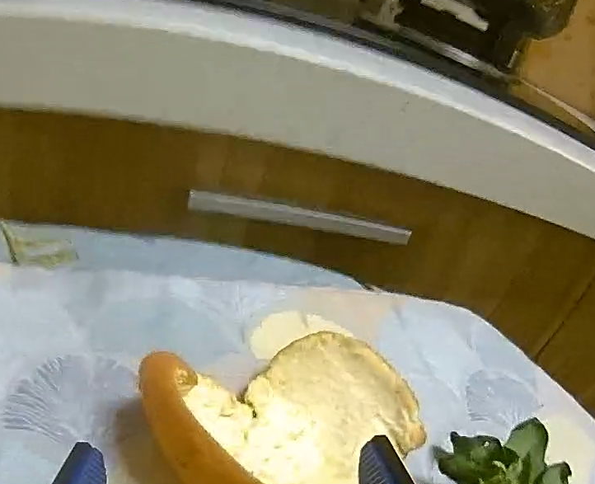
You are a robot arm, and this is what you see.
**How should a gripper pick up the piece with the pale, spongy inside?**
Gently, by its edge, without squeezing hard

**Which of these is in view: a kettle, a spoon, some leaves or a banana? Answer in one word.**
Leaves

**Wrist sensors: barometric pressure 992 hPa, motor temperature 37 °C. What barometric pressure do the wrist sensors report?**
The barometric pressure is 992 hPa.

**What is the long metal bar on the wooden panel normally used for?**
It is a handle used for pulling a drawer or door open.

**How far is the spot at pixel (379,429) located from the point at (151,57)? No need to be exact.**
Roughly 19 cm.

**Need to know the nearer one: the point at (151,57) or the orange peel at (276,428).**
The orange peel.

